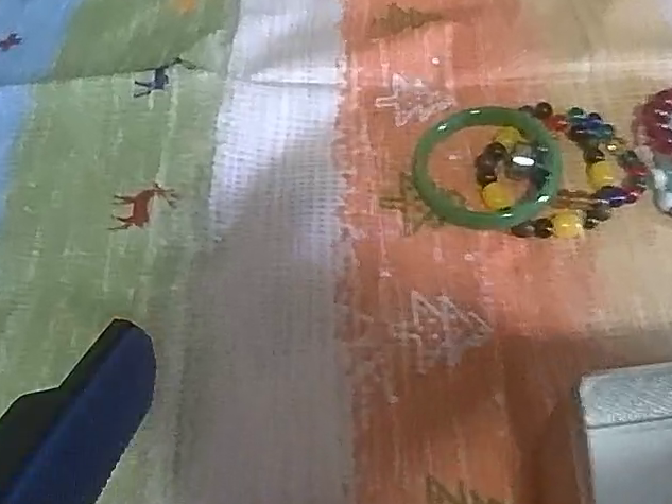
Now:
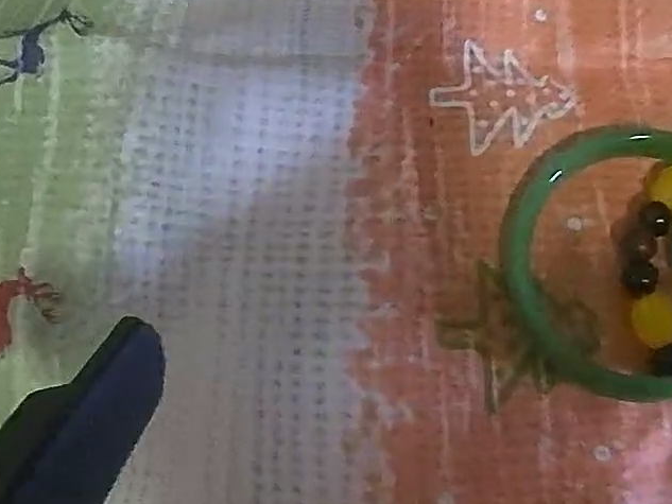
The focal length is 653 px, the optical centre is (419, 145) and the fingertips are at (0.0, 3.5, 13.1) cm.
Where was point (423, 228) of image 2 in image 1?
[371, 158]
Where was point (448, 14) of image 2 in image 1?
[384, 61]
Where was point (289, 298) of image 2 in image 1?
[305, 187]
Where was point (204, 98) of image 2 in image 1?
[259, 100]
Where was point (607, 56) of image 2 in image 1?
[472, 79]
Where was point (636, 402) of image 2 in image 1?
[487, 233]
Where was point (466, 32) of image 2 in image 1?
[394, 70]
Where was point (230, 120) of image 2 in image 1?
[273, 111]
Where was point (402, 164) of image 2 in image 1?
[361, 131]
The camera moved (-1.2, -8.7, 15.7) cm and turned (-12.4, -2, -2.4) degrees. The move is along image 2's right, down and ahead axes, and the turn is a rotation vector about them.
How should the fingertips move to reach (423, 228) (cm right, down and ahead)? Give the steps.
In image 1: (371, 158)
Lens distortion: small
Without the rotation = (371, 158) rotated by (12.4, 2, 2.4) degrees = (396, 14)
Disparity in y = 14 - 228 = -214 px
Pixels from centre = 14 - 145 = -131 px
Depth = (focal length · move down - pixels from centre · move ahead) / disparity = (653 · (-8.7) - (-131) · 15.7) / (-214) = (-5681.1 - (-2056.7)) / (-214) = -3624.4 / (-214) = 16.9 cm
Right of the camera = (x - centre x) · depth / focal length = (423 - 419) · 16.9 / 653 = 0.1 cm
Down from the camera = (y - centre y) · depth / focal length = (228 - 145) · 16.9 / 653 = 2.1 cm
Offset = (right, down, depth) - fingertips = (0.1, 2.1, 16.9) - (0.0, 3.5, 13.1) = (0.1, -1.4, 3.8) cm
Would closing now pinch that exact spot? no
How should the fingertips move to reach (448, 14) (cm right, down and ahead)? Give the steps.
In image 1: (384, 61)
Lens distortion: small
Without the rotation = (384, 61) rotated by (12.4, 2, 2.4) degrees = (412, -90)
Disparity in y = -90 - 14 = -104 px
Pixels from centre = -90 - 145 = -235 px
Depth = (focal length · move down - pixels from centre · move ahead) / disparity = (653 · (-8.7) - (-235) · 15.7) / (-104) = (-5681.1 - (-3689.5)) / (-104) = -1991.6 / (-104) = 19.1 cm
Right of the camera = (x - centre x) · depth / focal length = (448 - 419) · 19.1 / 653 = 0.8 cm
Down from the camera = (y - centre y) · depth / focal length = (14 - 145) · 19.1 / 653 = -3.8 cm
Offset = (right, down, depth) - fingertips = (0.8, -3.8, 19.1) - (0.0, 3.5, 13.1) = (0.8, -7.3, 6.0) cm
Would closing now pinch that exact spot? no
